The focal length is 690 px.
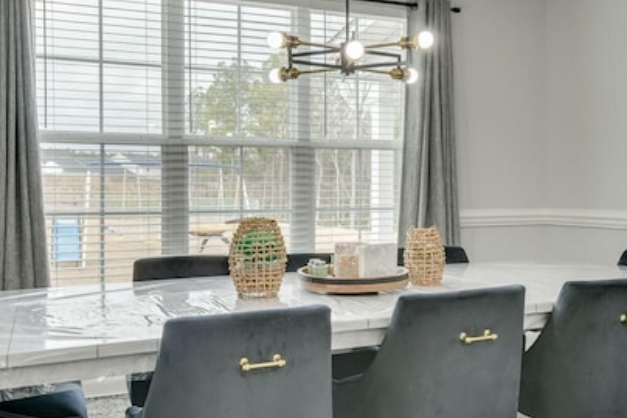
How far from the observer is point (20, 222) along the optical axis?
3.47 metres

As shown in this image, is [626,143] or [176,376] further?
[626,143]

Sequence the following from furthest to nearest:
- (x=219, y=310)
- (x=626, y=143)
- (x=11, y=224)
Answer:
(x=626, y=143)
(x=11, y=224)
(x=219, y=310)

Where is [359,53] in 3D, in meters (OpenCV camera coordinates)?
(0.17, -0.58, 2.55)

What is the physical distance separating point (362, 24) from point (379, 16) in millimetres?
123

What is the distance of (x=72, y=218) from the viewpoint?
375 centimetres

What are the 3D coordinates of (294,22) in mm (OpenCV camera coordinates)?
(-117, -1129, 4160)

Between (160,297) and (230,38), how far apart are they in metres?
2.05

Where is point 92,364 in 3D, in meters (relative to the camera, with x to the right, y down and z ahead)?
(-0.57, 0.40, 1.81)

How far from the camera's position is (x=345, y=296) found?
2422 millimetres

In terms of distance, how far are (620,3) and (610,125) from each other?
0.75 m

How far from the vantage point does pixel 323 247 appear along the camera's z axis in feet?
14.1

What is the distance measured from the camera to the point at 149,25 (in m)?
3.85

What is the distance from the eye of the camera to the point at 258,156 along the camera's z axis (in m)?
4.12

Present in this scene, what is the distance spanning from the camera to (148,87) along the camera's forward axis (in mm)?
3855

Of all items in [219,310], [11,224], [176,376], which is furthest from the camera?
[11,224]

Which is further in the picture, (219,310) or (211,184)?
(211,184)

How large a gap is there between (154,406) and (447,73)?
3256 millimetres

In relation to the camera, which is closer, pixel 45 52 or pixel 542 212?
pixel 45 52

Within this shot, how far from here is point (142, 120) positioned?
3.85m

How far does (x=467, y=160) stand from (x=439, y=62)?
0.70m

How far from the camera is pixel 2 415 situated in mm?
1927

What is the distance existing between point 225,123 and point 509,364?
242cm
